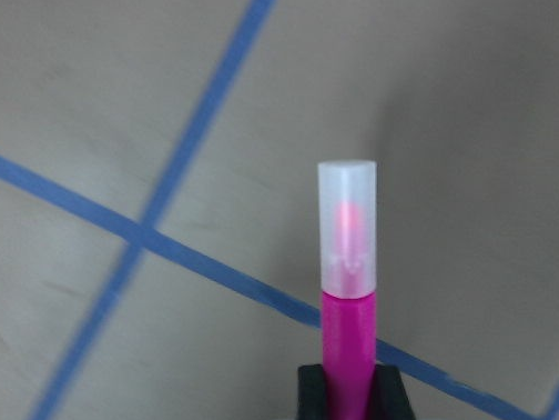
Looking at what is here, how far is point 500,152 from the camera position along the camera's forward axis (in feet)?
0.837

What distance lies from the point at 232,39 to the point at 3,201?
0.133 m

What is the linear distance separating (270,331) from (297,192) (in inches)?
2.88

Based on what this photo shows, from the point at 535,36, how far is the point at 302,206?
141mm

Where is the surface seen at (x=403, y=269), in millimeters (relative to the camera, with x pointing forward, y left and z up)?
(263, -64, -31)

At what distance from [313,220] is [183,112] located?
0.082 m

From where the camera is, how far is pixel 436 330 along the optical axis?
0.878ft

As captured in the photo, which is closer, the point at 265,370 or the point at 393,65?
the point at 393,65

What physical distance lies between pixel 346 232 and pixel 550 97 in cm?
16.7

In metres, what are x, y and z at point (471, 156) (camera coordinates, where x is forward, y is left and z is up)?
(0.255, -0.097, 0.027)

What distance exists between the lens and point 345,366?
15.1cm

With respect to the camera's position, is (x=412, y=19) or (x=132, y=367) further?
(x=132, y=367)

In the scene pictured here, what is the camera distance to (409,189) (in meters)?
0.257

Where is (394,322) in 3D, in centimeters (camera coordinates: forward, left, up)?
(26.6, -6.0, -5.9)

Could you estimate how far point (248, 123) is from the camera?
25.1 centimetres

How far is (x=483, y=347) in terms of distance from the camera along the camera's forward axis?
10.64 inches

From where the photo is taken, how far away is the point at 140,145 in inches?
9.87

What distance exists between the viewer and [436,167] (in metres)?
0.256

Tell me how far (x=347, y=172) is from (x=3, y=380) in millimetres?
220

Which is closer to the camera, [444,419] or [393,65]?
[393,65]

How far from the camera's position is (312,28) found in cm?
24.4
